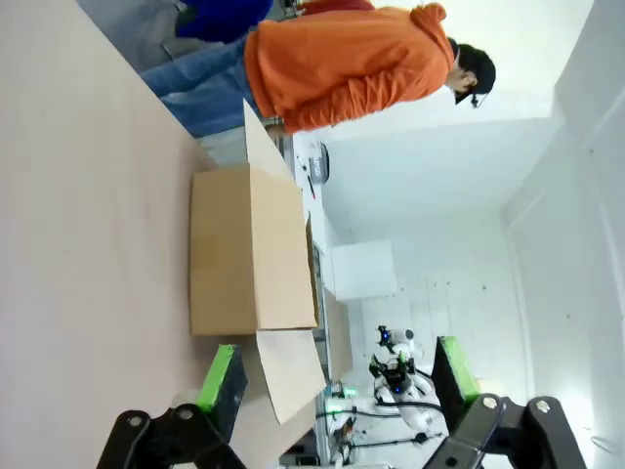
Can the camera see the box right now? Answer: yes
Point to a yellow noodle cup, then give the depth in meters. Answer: I'd need a view that shows the yellow noodle cup, and this one doesn't.
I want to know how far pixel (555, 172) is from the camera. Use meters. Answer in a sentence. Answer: The depth is 2.02 metres.
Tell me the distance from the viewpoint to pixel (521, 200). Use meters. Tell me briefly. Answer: 2.58 metres or so.
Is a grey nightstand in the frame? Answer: no
